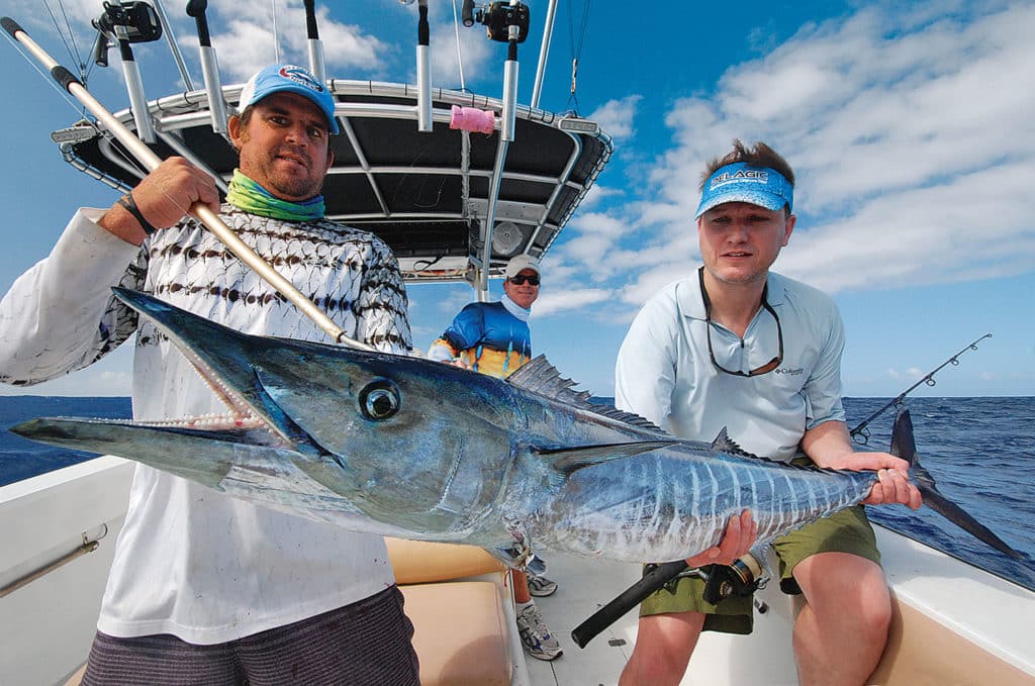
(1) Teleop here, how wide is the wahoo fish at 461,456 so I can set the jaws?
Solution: 0.22 metres
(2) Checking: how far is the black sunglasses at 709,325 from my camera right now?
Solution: 1.57 metres
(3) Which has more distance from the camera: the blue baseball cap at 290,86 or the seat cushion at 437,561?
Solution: the seat cushion
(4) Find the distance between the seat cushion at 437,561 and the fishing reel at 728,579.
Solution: 0.80 metres
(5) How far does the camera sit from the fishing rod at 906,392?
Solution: 2.70 metres
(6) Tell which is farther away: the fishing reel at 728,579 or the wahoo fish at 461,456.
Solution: the fishing reel
